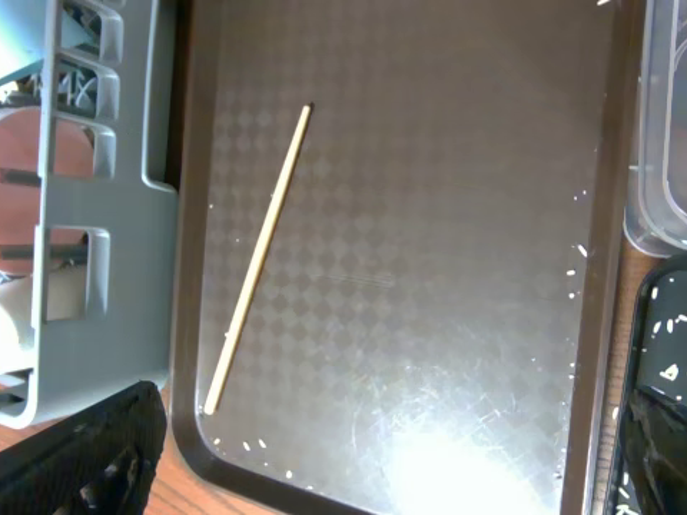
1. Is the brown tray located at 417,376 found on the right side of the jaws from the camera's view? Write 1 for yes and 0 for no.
1
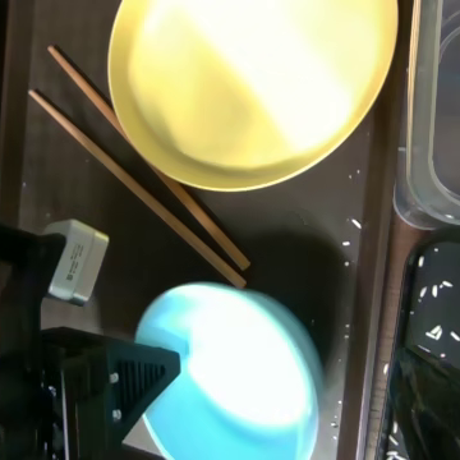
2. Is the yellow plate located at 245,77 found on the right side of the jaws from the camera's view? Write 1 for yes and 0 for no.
1
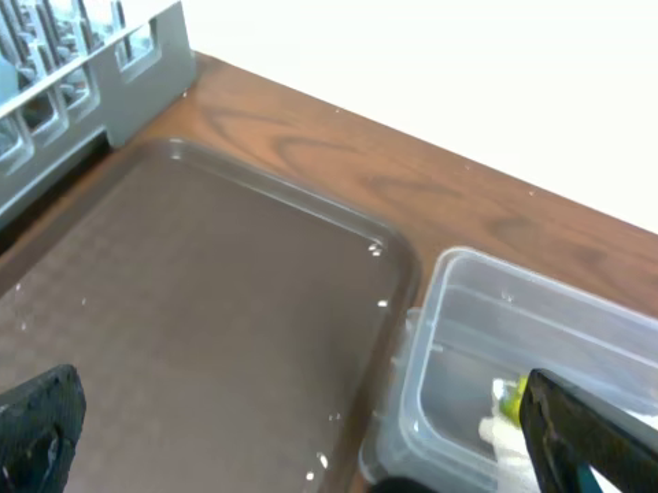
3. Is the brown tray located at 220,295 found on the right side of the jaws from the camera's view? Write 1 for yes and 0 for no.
0
